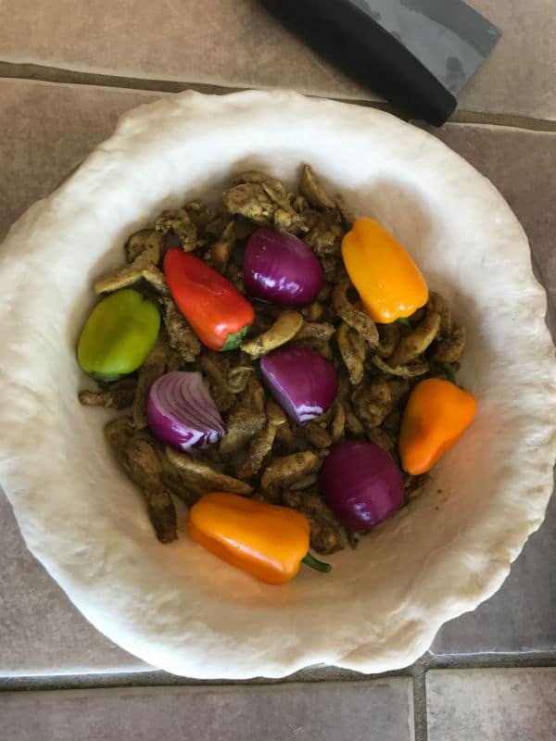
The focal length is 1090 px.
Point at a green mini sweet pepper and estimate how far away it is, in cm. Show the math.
Position in the image: (118, 335)
Edge pixels: (91, 375), (144, 296)
Apparent size = sqrt((144 - 91)^2 + (375 - 296)^2) = 95 px
True size: about 5.2 cm
Distance from the camera = focal length * true size / apparent size = 1090 * 5.2 / 95 = 59.7 cm
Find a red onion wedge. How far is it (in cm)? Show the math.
Position in the image: (360, 483)
Edge pixels: (342, 443), (378, 522)
Apparent size = sqrt((378 - 342)^2 + (522 - 443)^2) = 87 px
True size: about 4.9 cm
Distance from the camera = focal length * true size / apparent size = 1090 * 4.9 / 87 = 61.4 cm
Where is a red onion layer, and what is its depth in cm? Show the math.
Position in the image: (183, 411)
Edge pixels: (157, 379), (209, 445)
Apparent size = sqrt((209 - 157)^2 + (445 - 379)^2) = 84 px
True size: about 4.6 cm
Distance from the camera = focal length * true size / apparent size = 1090 * 4.6 / 84 = 59.7 cm
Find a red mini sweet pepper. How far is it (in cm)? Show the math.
Position in the image: (208, 301)
Edge pixels: (168, 250), (240, 343)
Apparent size = sqrt((240 - 168)^2 + (343 - 250)^2) = 118 px
True size: about 6.5 cm
Distance from the camera = focal length * true size / apparent size = 1090 * 6.5 / 118 = 60.0 cm
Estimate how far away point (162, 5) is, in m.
0.741
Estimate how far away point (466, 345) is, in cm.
65.4
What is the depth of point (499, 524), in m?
0.582
